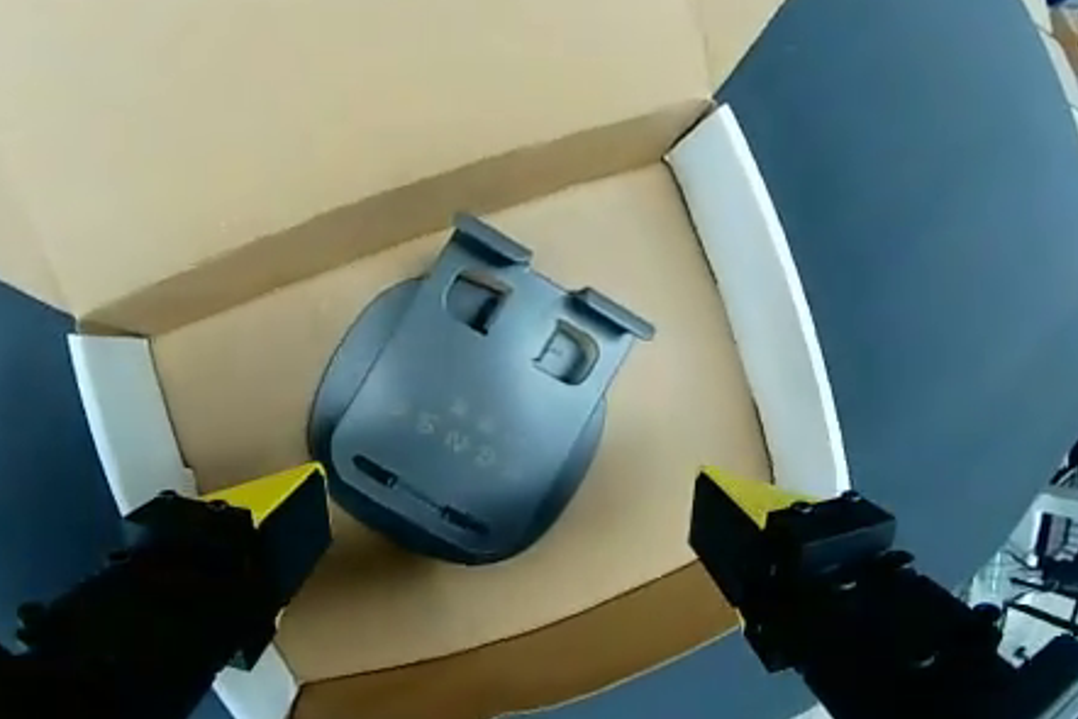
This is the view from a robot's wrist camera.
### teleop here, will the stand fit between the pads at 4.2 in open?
yes

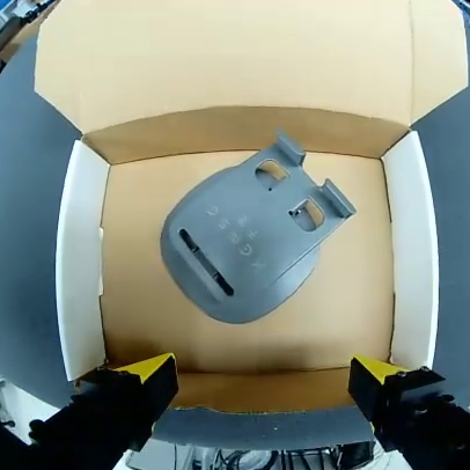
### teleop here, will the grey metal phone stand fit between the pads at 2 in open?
no

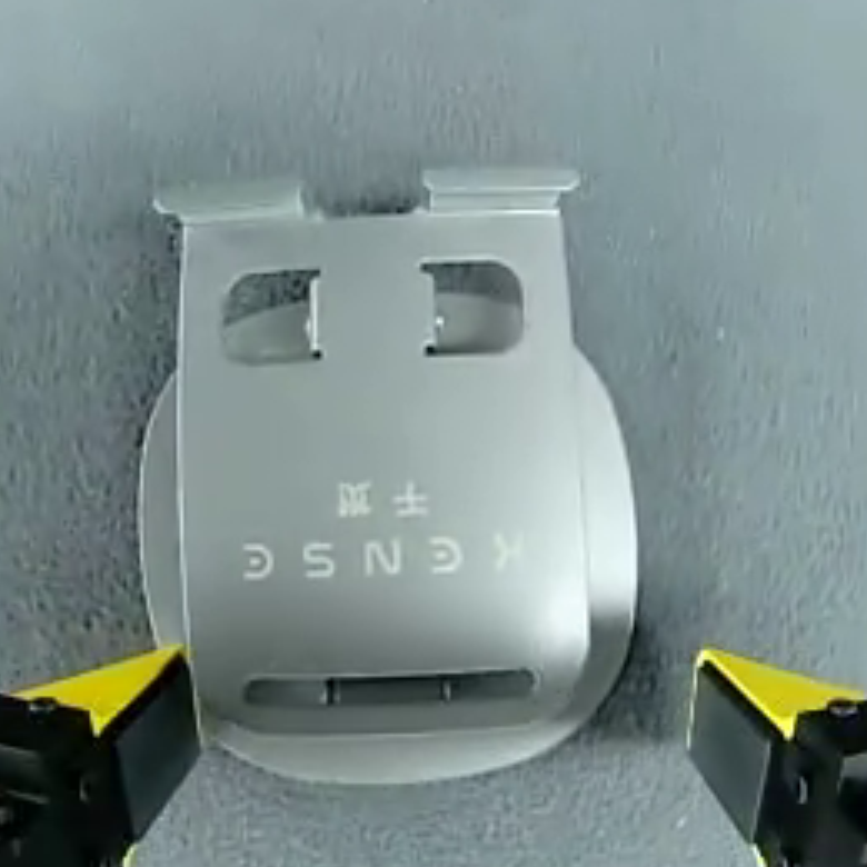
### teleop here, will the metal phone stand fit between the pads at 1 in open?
no

